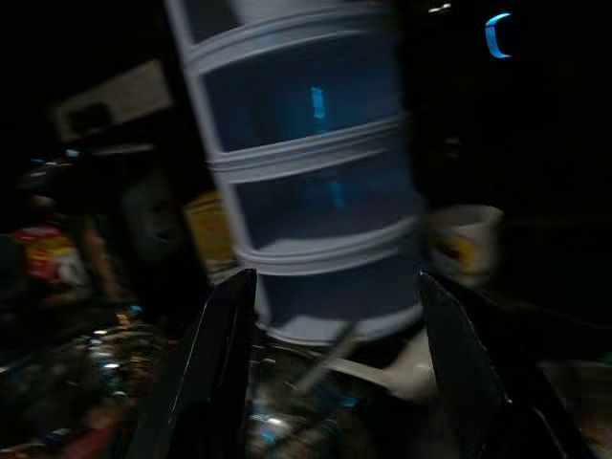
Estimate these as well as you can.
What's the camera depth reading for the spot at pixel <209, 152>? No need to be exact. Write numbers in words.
thirty-nine centimetres
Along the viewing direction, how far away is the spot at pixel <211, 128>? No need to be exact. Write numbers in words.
thirty-eight centimetres
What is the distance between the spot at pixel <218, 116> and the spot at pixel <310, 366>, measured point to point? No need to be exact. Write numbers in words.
twenty-five centimetres
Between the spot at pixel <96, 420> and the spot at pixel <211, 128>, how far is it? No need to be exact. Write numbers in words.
twenty-eight centimetres
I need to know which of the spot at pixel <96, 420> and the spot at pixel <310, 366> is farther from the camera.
the spot at pixel <96, 420>
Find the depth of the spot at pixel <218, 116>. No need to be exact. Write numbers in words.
thirty-eight centimetres
